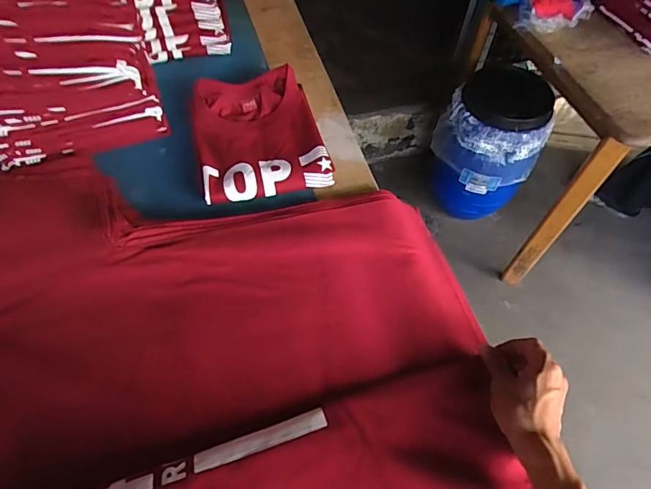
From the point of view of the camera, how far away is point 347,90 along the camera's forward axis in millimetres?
1726

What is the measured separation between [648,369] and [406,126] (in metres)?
1.16

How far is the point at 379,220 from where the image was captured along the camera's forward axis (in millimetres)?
585

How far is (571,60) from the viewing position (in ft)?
3.49

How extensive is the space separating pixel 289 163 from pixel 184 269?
0.22 metres

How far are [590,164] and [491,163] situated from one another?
33.6 centimetres

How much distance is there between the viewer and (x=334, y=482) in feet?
1.33

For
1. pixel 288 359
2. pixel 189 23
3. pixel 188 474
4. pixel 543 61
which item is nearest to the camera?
pixel 188 474

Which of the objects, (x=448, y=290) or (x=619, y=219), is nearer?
(x=448, y=290)

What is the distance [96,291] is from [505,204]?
148.0 centimetres

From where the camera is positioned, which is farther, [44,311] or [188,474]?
[44,311]

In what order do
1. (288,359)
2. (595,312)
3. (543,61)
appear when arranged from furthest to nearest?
(595,312) > (543,61) > (288,359)

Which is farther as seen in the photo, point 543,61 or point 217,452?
point 543,61

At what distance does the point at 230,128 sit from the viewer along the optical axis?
2.190ft

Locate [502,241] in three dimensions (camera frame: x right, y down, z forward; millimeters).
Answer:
(682, -13, 1687)

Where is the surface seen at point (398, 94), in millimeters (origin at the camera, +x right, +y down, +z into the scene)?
(293, -605, 1758)

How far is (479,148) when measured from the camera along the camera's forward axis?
1.35 metres

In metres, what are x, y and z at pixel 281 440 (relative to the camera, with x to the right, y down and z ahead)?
(-0.042, 0.188, 0.419)

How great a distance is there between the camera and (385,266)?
1.784 ft

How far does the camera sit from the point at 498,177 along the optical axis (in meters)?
1.42

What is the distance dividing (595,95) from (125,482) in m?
1.15

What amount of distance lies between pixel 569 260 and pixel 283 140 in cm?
131.2

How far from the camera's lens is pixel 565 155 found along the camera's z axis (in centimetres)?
205.4
